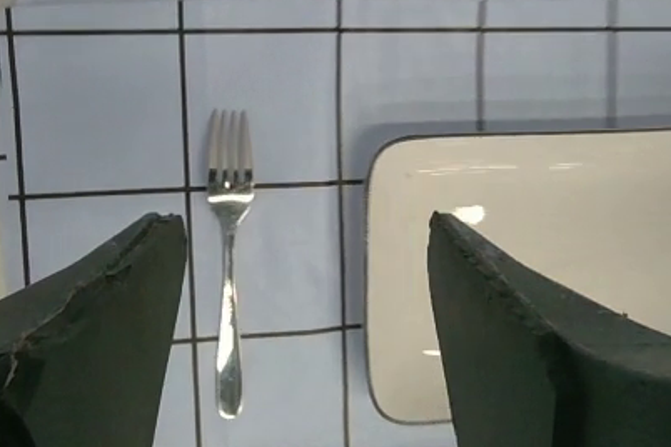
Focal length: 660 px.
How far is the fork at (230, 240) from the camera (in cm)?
36.1
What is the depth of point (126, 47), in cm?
33.3
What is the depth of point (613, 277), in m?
0.386
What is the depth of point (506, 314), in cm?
8.9
